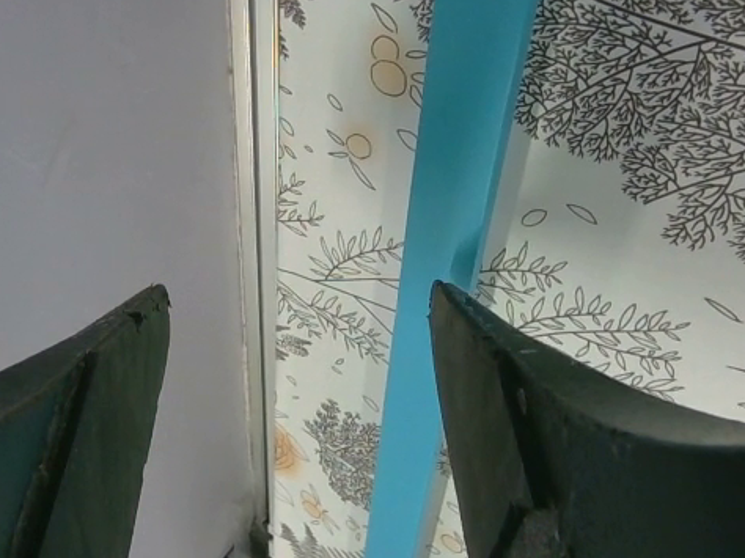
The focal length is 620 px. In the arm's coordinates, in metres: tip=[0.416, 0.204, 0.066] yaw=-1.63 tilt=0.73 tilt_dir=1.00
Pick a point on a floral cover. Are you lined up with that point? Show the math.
Floral cover: at (643, 77)
Spot straight below the gripper: (403, 218)
Offset right in the image ≈ 0.053 m
Offset up in the image ≈ 0.053 m
Image right, in the arm's axes = (cos(yaw), sin(yaw)) = (cos(-1.63), sin(-1.63)) = (-0.059, -0.998)
Image up, in the arm's axes = (-sin(yaw), cos(yaw)) = (0.998, -0.059)
Move = offset right * image right + offset up * image up = 0.053 * (-0.059, -0.998) + 0.053 * (0.998, -0.059) = (0.050, -0.056) m
Goal = tip + move = (0.416, 0.204) + (0.050, -0.056) = (0.466, 0.148) m
Length of the move = sqrt(0.050^2 + (-0.056)^2) = 0.075 m
Lined up (within 0.02 m)? 0.075 >= 0.02, so no
